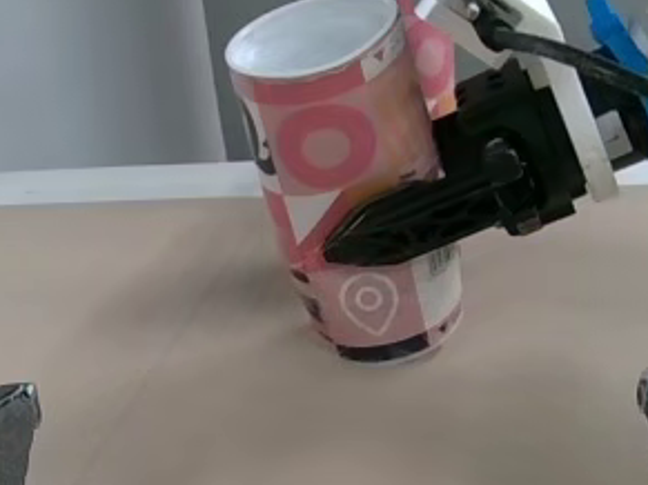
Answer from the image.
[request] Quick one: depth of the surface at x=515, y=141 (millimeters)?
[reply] 333 mm
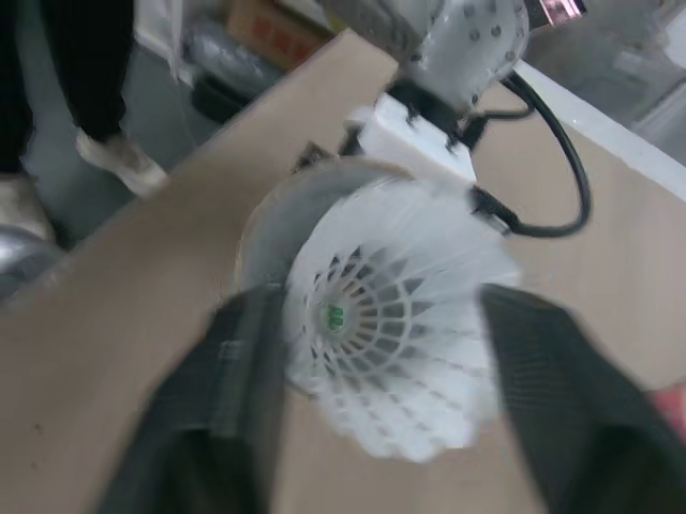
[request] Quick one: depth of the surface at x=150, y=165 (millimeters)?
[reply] 1143 mm
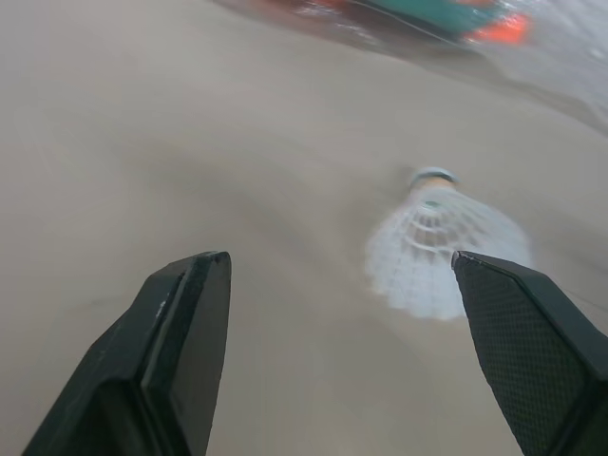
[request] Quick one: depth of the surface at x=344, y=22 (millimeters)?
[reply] 285 mm
